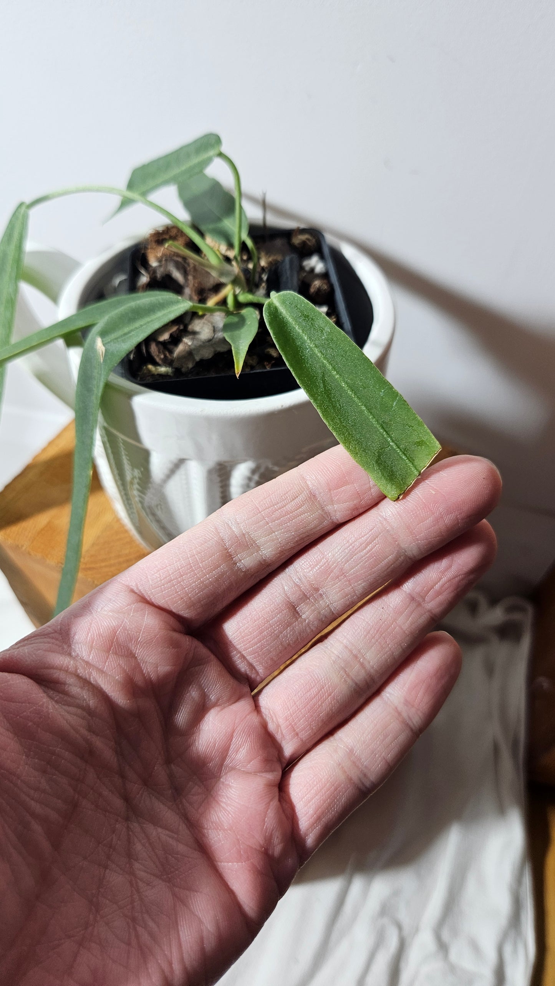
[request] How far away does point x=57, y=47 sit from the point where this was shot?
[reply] 33.1 cm
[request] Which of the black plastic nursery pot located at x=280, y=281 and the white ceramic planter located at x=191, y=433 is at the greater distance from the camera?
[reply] The black plastic nursery pot
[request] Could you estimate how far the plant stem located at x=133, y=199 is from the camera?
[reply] 30.4 cm
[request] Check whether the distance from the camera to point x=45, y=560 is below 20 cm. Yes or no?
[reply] No
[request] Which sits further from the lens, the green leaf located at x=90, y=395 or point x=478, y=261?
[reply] Point x=478, y=261
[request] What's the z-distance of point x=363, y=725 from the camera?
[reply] 31.1 cm
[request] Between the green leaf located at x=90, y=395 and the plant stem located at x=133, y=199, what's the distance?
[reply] 8.9 cm
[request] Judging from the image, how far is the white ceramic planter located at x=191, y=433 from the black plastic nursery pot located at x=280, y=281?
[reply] 8.6 cm
